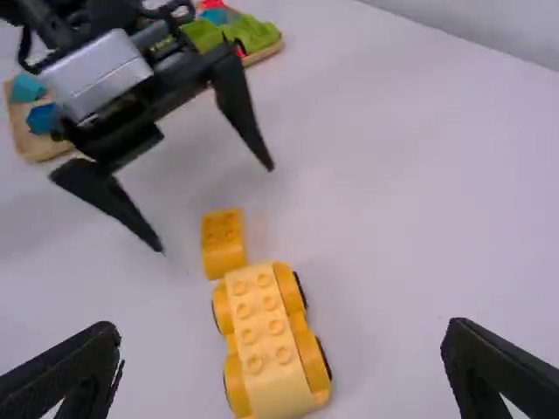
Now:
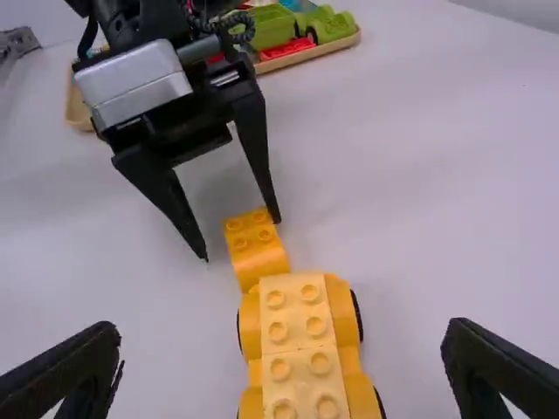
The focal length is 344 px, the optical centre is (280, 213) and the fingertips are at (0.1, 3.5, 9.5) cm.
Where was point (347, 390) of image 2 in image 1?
[296, 341]
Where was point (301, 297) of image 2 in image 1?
[257, 283]
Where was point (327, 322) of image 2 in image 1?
[278, 298]
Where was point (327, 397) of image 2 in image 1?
[282, 348]
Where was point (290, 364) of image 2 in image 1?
[255, 331]
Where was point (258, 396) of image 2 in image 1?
[236, 358]
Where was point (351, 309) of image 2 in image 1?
[295, 285]
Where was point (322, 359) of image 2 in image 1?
[276, 323]
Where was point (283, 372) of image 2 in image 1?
[251, 337]
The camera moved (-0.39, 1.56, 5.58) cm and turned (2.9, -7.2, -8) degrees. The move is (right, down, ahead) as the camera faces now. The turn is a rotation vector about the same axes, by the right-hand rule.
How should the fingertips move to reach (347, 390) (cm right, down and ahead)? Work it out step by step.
Match in image 1: (296, 341)
Lens distortion: small
Without the rotation = (296, 341) rotated by (-2.9, 7.2, 8) degrees = (321, 367)
Parallax in x = 321 − 347 = -26 px
Pixels from centre = 321 − 280 = 41 px
Depth = (focal length × move right − pixels from centre × move ahead) ÷ parallax = (344 × (-0.39) − 41 × 5.58) ÷ (-26) = (-134.16 − 228.78) ÷ (-26) = -362.94 ÷ (-26) = 14.0 cm
Right of the camera = (x − centre x) × depth ÷ focal length = (347 − 280) × 14.0 ÷ 344 = 2.7 cm
Down from the camera = (y − centre y) × depth ÷ focal length = (390 − 213) × 14.0 ÷ 344 = 7.2 cm
From the fingertips = (right, down, depth) − fingertips = (2.7, 7.2, 14.0) − (0.1, 3.5, 9.5) = (2.6, 3.7, 4.5) cm
Between the fingers? no
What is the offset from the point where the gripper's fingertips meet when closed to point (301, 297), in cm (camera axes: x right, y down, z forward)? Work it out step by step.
Match in image 1: (257, 283)
Lens distortion: small
Without the rotation = (257, 283) rotated by (-2.9, 7.2, 8) degrees = (289, 300)
Parallax in x = 289 − 301 = -12 px
Pixels from centre = 289 − 280 = 9 px
Depth = (focal length × move right − pixels from centre × move ahead) ÷ parallax = (344 × (-0.39) − 9 × 5.58) ÷ (-12) = (-134.16 − 50.22) ÷ (-12) = -184.38 ÷ (-12) = 15.4 cm
Right of the camera = (x − centre x) × depth ÷ focal length = (301 − 280) × 15.4 ÷ 344 = 0.9 cm
Down from the camera = (y − centre y) × depth ÷ focal length = (297 − 213) × 15.4 ÷ 344 = 3.8 cm
From the fingertips = (right, down, depth) − fingertips = (0.9, 3.8, 15.4) − (0.1, 3.5, 9.5) = (0.8, 0.3, 5.9) cm
Between the fingers? no
